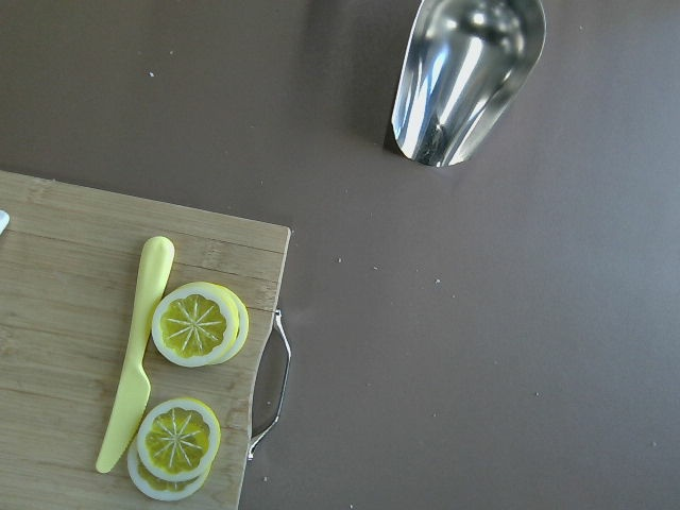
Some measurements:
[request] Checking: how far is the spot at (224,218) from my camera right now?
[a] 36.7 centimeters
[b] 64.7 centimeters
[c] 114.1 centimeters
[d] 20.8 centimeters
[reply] a
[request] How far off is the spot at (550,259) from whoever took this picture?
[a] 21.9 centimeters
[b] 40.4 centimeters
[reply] b
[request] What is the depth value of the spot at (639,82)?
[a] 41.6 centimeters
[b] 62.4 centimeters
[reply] a
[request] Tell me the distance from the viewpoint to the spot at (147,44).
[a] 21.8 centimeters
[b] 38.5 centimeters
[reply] b
